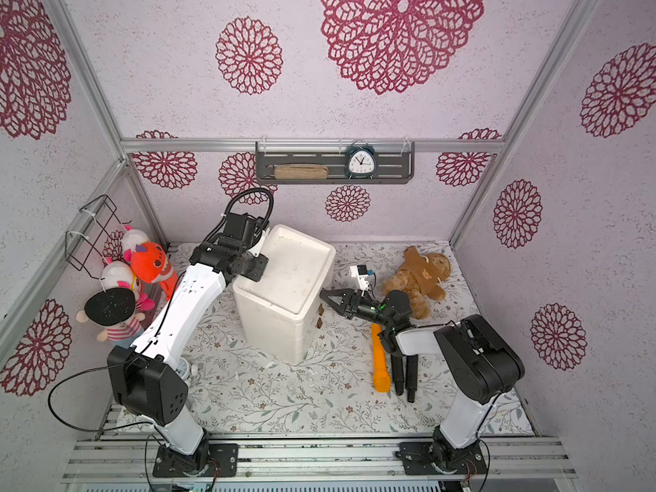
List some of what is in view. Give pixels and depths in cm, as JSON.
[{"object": "white plastic drawer cabinet", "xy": [280, 313], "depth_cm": 73.7}, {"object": "brown gingerbread plush toy", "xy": [419, 276], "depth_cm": 102.4}]
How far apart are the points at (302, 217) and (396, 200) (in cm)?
35.8
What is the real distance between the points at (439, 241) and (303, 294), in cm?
78.1
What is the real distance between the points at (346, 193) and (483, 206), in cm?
49.6
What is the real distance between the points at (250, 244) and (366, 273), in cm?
35.1
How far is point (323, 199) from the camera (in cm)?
113.4
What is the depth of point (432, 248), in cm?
123.2
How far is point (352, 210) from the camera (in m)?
1.18
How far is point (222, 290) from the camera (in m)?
0.56
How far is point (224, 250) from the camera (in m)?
0.57
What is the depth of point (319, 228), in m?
1.25
